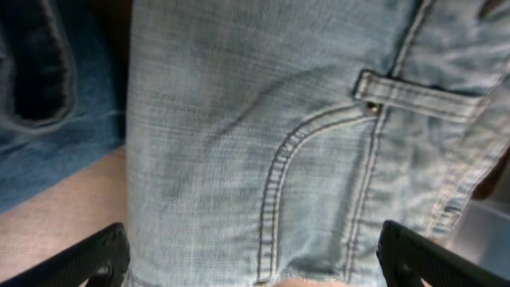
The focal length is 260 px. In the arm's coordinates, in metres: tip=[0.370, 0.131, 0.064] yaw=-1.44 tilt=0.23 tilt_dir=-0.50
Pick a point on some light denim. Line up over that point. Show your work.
Light denim: at (263, 135)
Where the gripper would land: (244, 195)
Error right in the picture ≈ 0.009 m
Error up in the picture ≈ 0.030 m
Picture right, in the arm's axes = (cos(yaw), sin(yaw)) = (cos(-1.44), sin(-1.44)) = (0.130, -0.991)
Picture up, in the arm's axes = (-sin(yaw), cos(yaw)) = (0.991, 0.130)
Move = error right * picture right + error up * picture up = 0.009 * (0.130, -0.991) + 0.030 * (0.991, 0.130) = (0.031, -0.005) m
Target = tip + move = (0.370, 0.131) + (0.031, -0.005) = (0.401, 0.126) m
Distance to move = sqrt(0.031^2 + (-0.005)^2) = 0.031 m
Lined up before the move (within 0.02 m)? 0.031 >= 0.02, so no
